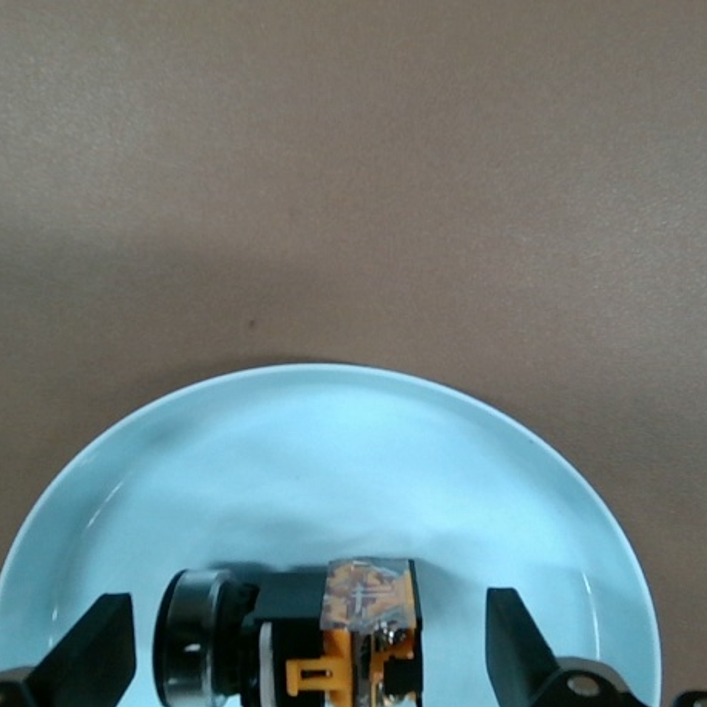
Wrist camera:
forward gripper travel left to the blue plate @ (x=318, y=447): 1.3 cm.
gripper aim correction toward the blue plate @ (x=318, y=447): Right: 0.1 cm / up: 4.0 cm.
